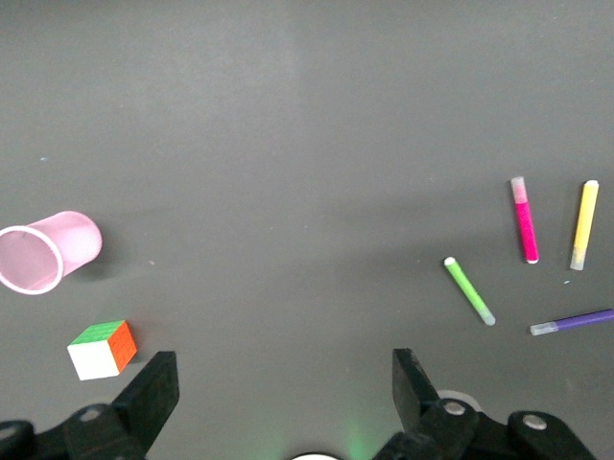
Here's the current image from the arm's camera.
How close are the fingertips to the lime-green marker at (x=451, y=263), distance-wise? In inches, please. Just the number. -> 17.3
remaining TCP advance to the pink cup? In inches, please. Just the number. -> 11.9
what correction lines the end effector up with the pink cup? horizontal and vertical
In inches, please. Just the number. Count right and down as positive. -> [-11.9, -0.7]
